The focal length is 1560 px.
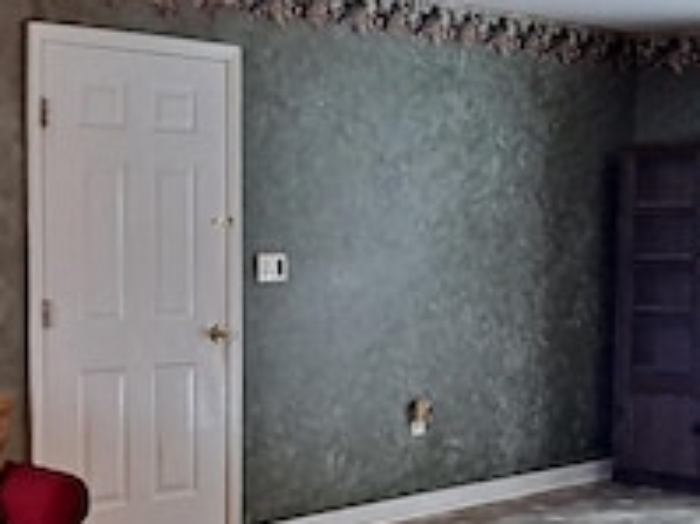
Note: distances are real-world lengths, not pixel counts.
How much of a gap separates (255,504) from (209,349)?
706 millimetres

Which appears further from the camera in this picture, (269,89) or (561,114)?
(561,114)

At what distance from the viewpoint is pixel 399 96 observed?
7.07 meters

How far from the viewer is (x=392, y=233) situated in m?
7.06

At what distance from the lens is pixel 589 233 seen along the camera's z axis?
8220 millimetres

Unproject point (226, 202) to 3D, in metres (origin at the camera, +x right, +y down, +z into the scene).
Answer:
(-0.49, -0.24, 6.29)

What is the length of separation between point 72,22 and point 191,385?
4.83 feet

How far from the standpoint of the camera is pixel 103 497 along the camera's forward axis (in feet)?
19.3

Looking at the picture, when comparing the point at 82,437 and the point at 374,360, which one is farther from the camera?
the point at 374,360

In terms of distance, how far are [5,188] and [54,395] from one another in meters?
0.78

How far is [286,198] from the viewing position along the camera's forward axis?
6552mm

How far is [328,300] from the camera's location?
676 centimetres

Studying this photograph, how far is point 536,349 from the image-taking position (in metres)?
7.88

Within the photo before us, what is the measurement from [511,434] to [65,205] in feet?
9.57

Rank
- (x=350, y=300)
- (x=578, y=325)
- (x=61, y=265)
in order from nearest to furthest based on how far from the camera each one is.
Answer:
(x=61, y=265)
(x=350, y=300)
(x=578, y=325)

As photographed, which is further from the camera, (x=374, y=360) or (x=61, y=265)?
(x=374, y=360)

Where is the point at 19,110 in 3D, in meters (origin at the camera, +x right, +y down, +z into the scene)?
(-1.17, -0.53, 5.60)

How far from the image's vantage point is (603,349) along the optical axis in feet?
27.3

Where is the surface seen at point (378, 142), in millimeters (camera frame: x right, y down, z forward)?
(128, -531, 6982)

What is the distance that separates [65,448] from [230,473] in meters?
0.81

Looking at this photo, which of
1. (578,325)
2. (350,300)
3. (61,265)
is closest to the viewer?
(61,265)

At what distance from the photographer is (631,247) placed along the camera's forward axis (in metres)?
8.15

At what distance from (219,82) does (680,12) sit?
94.1 inches
